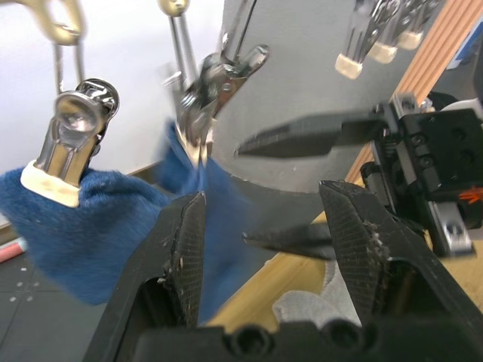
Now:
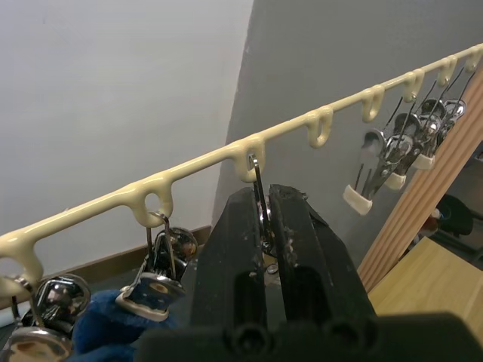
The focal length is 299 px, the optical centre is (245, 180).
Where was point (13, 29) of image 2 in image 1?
out of view
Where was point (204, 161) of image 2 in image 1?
out of view
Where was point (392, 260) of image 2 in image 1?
hidden
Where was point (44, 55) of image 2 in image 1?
out of view
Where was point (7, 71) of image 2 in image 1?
out of view
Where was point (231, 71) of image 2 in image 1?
out of view
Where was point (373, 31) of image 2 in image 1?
out of view
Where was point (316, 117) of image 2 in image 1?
out of view
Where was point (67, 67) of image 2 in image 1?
out of view
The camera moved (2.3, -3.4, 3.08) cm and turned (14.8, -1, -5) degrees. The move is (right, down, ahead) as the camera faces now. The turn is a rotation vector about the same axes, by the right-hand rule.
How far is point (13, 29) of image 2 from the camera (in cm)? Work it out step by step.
In image 1: out of view, so can't triangulate
Depth ≈ 56.7 cm
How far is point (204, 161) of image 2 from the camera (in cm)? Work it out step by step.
In image 1: out of view, so can't triangulate
Depth ≈ 10.1 cm
